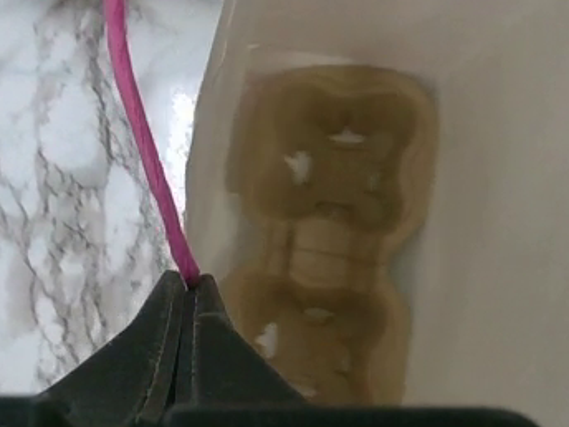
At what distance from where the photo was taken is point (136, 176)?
1.476ft

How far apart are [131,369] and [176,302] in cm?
3.3

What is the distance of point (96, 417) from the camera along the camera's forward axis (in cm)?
6.9

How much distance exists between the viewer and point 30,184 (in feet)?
1.451

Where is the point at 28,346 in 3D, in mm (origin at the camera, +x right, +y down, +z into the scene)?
(-172, 90, 421)

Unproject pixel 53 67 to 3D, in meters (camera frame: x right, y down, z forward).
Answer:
(-0.170, -0.108, 0.461)

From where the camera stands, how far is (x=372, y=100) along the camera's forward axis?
0.267 metres

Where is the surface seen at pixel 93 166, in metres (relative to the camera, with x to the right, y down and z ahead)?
(-0.136, -0.033, 0.449)

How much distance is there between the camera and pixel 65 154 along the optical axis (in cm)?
44.9

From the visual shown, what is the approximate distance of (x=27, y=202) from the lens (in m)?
0.439

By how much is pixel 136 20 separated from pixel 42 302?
21.6 cm

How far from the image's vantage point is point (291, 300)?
0.255 m

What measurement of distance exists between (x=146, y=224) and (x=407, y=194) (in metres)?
0.237

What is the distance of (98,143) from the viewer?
1.485ft

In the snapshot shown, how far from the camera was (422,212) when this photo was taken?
25.7 cm
